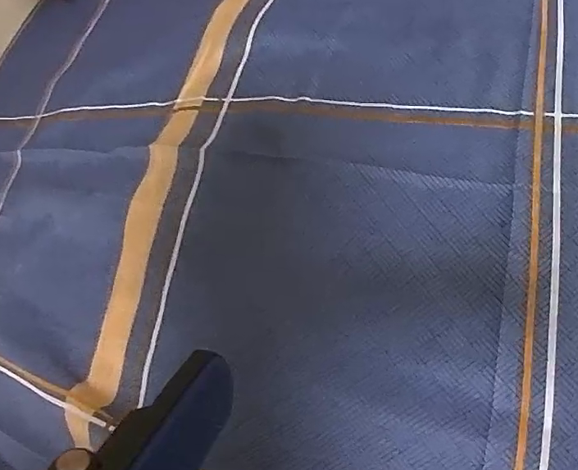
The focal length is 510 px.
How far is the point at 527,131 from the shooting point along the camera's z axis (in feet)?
0.721

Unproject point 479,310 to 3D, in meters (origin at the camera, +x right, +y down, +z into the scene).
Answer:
(0.078, 0.033, 0.198)

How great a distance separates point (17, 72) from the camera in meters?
0.505

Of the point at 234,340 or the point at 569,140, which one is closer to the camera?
the point at 569,140

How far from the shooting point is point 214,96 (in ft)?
1.054

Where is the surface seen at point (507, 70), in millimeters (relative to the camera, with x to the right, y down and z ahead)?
(113, -88, 238)

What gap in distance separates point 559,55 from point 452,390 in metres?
0.183

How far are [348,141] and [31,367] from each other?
0.253 m

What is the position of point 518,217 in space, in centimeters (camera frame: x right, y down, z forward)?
(10.1, -0.7, 20.6)

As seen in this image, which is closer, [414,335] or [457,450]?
[457,450]

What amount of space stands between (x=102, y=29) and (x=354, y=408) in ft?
1.374

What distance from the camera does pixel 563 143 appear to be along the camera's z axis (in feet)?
0.684

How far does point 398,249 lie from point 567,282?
7.8 centimetres

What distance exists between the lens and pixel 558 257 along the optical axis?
0.191 m

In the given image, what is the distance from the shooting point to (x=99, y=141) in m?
0.360

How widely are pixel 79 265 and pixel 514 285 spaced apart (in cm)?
26.6

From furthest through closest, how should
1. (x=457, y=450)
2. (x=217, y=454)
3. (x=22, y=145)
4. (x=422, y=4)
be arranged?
(x=22, y=145), (x=422, y=4), (x=217, y=454), (x=457, y=450)

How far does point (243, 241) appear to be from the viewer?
0.265 metres

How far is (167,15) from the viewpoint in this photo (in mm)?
398

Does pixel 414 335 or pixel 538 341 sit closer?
pixel 538 341

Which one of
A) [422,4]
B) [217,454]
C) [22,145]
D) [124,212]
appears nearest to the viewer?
[217,454]

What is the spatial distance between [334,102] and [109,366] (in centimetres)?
19.8

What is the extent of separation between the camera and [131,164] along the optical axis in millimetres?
330
